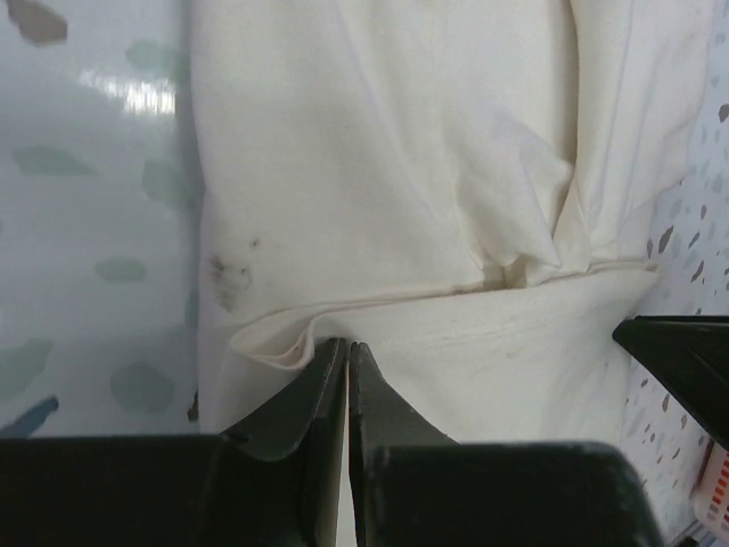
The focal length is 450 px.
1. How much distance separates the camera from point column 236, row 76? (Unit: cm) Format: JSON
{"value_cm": 11.3}
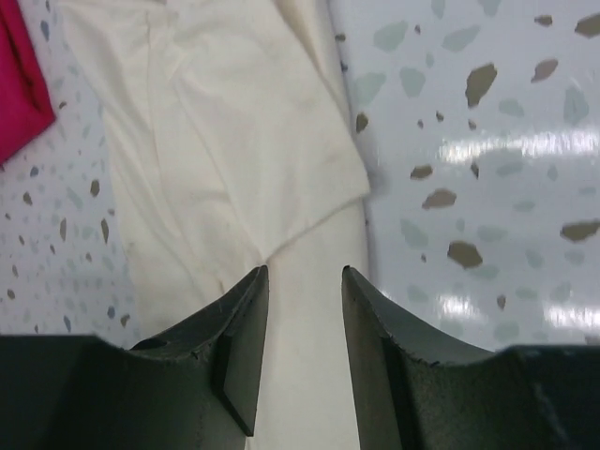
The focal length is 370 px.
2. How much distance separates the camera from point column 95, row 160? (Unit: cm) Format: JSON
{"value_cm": 37.1}
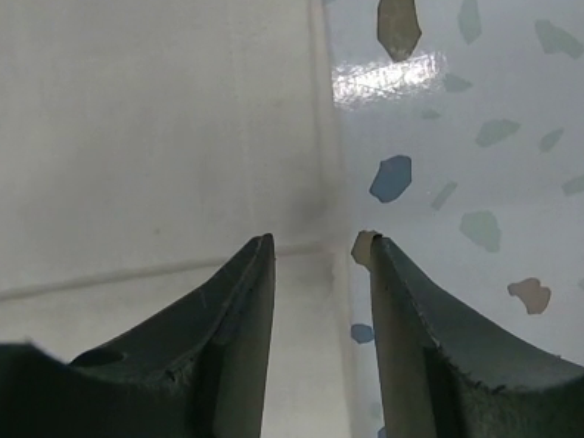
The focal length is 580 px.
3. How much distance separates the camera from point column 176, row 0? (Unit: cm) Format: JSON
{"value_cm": 14.3}
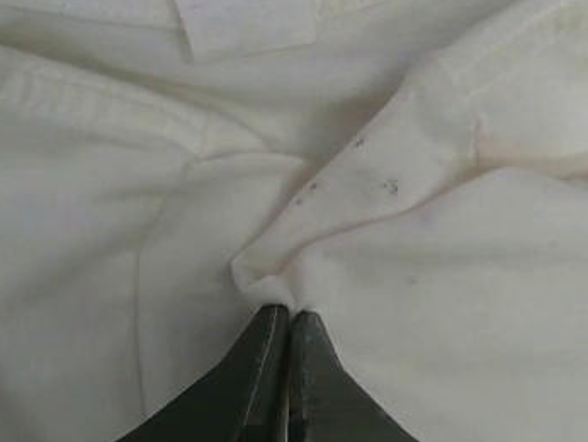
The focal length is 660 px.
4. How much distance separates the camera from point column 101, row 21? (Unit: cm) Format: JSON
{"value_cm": 13.3}
